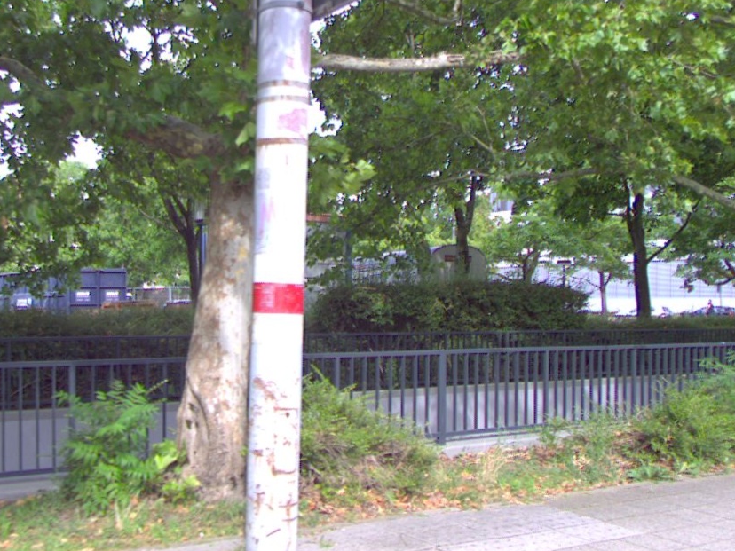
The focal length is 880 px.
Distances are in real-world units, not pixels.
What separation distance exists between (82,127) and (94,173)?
19.7 feet

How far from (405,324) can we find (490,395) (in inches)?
80.0

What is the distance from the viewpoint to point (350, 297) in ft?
50.1

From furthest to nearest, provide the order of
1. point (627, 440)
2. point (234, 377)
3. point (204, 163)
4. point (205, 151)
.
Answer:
point (234, 377) → point (627, 440) → point (205, 151) → point (204, 163)

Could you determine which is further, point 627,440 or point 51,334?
point 51,334

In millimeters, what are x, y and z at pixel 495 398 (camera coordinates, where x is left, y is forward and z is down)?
(-2106, 15629, 2033)

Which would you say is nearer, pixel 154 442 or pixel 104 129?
pixel 104 129

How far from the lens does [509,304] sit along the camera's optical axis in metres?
17.4

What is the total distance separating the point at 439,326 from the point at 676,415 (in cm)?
751

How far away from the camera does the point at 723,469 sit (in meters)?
8.02

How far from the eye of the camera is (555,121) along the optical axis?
1414 cm

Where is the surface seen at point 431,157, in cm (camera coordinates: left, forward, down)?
(-101, 1529, -189)

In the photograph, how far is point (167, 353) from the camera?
22.6 feet

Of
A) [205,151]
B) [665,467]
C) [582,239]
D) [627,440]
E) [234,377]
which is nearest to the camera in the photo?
[205,151]

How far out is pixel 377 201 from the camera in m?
15.2

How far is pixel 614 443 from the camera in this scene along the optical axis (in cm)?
851

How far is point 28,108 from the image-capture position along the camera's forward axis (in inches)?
232

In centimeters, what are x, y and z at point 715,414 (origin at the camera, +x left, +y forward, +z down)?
(-297, 840, 118)

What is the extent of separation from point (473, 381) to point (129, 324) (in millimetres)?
6086

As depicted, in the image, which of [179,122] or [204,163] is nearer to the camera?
[204,163]

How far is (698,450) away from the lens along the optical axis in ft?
26.7

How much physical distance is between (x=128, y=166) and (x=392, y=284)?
5324mm

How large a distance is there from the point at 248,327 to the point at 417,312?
3331mm
